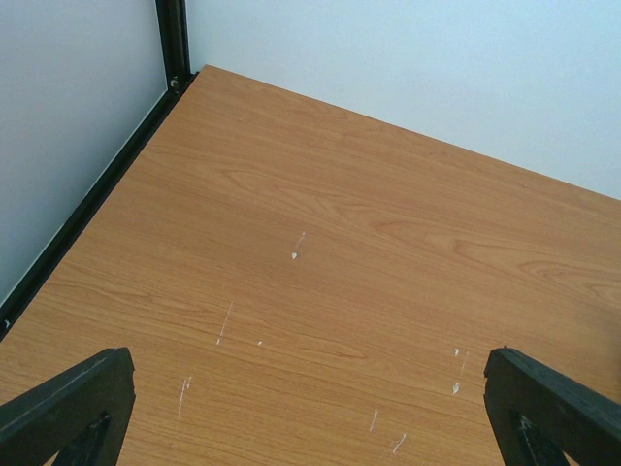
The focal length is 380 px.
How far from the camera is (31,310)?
1.137ft

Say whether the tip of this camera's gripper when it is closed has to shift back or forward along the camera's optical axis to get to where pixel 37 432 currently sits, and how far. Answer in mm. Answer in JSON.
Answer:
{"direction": "back", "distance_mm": 32}

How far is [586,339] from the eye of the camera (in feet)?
1.470

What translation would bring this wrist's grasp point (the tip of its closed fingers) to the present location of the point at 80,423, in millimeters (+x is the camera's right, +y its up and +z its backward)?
(-45, -3, 21)

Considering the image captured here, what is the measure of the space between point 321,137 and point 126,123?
27.2 cm

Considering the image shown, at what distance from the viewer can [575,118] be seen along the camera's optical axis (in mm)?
523

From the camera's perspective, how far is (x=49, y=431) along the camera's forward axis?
65 mm

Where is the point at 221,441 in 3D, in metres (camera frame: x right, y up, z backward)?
(-0.072, -0.175, -0.320)

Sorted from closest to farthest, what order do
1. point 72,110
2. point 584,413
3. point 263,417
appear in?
point 584,413, point 263,417, point 72,110

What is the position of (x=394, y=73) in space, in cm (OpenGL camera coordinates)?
(12.4, 22.9, -53.5)

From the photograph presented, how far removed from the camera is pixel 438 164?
567 mm

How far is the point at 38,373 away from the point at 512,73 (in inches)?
24.60

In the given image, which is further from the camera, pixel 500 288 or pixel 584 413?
pixel 500 288

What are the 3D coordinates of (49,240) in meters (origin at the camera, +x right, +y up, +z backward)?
(-0.297, -0.006, -0.432)

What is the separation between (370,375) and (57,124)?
414 mm

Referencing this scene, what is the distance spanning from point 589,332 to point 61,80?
25.88 inches

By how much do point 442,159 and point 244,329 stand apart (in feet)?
1.293

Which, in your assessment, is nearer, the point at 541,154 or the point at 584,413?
the point at 584,413

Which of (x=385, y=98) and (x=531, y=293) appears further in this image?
(x=385, y=98)

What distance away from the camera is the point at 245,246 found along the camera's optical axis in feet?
1.404

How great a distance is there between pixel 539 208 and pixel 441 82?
23.6 centimetres

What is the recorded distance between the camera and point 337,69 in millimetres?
553

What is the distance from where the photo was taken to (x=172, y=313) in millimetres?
371

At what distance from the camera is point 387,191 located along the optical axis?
1.695 feet

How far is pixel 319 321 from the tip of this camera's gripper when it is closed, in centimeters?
30.6

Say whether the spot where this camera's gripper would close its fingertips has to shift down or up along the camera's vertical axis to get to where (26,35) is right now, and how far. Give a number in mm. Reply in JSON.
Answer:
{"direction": "up", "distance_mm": 208}

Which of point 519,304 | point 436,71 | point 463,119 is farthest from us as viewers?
point 463,119
